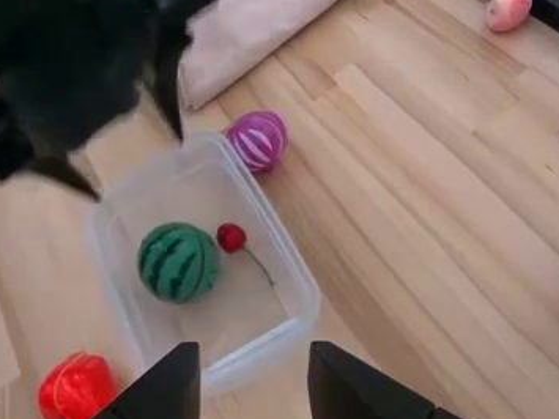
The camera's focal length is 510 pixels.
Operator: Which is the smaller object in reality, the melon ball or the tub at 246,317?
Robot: The melon ball.
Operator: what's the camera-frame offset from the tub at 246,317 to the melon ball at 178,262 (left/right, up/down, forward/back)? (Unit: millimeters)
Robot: 50 mm to the left / 42 mm up / 21 mm back.
